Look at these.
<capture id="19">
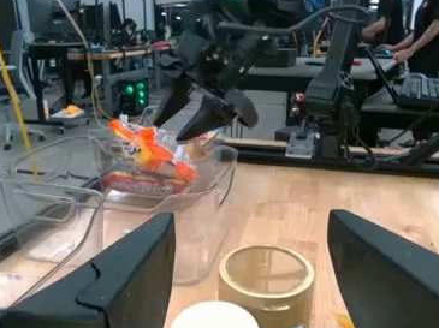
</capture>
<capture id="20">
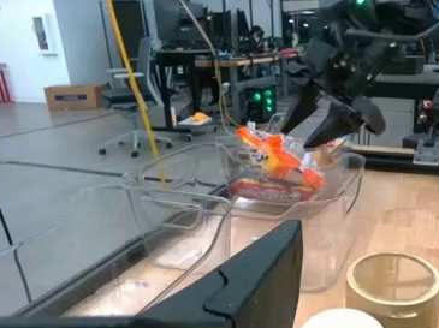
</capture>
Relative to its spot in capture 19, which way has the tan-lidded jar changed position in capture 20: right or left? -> Right
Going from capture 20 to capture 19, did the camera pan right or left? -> Right
